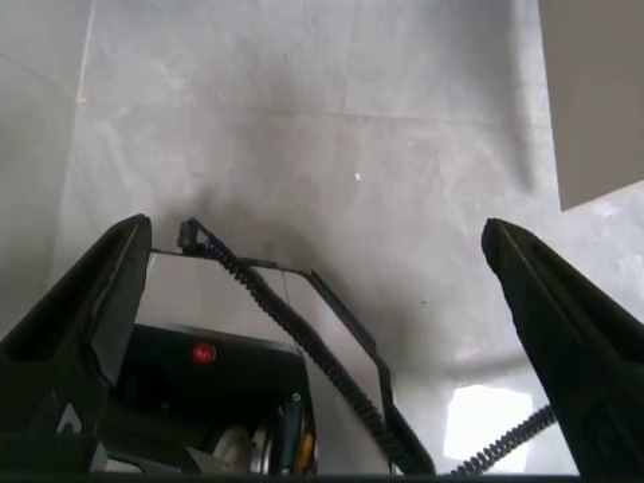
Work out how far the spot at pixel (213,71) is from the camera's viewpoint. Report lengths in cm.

86.6 cm.

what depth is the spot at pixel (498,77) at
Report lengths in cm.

77.4 cm.

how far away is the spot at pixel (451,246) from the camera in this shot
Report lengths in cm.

75.4 cm.

